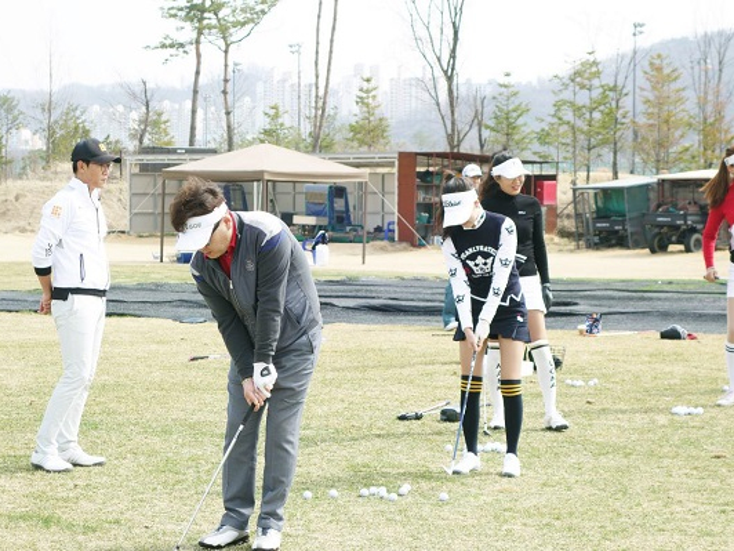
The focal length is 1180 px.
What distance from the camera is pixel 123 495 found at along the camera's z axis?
641 cm

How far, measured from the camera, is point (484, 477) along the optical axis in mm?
6950

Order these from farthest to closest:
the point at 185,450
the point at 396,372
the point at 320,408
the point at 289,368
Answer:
the point at 396,372 → the point at 320,408 → the point at 185,450 → the point at 289,368

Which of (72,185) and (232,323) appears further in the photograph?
(72,185)

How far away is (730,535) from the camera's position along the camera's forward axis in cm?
564

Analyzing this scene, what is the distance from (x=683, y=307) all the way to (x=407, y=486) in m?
13.0

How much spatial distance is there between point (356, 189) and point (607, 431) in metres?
37.9

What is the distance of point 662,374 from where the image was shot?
11486 mm

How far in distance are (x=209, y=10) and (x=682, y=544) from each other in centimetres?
5280

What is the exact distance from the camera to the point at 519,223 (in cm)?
807

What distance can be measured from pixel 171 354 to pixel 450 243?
6.60 metres

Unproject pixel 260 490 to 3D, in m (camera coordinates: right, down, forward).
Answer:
(-0.60, 1.21, 6.58)

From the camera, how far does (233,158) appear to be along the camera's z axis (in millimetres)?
30917

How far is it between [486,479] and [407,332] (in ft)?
28.5

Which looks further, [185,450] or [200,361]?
[200,361]

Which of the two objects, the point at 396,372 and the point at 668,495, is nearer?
the point at 668,495

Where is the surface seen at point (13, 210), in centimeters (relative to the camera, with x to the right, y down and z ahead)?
(-1681, -308, 5575)

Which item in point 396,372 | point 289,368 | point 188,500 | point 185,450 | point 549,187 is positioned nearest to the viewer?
point 289,368

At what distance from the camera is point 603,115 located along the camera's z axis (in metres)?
58.7

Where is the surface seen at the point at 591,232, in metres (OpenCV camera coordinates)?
(8.03, -1.53, 42.14)

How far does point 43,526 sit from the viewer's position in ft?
18.7

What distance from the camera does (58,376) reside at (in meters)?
11.0

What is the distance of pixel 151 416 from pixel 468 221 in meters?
3.37
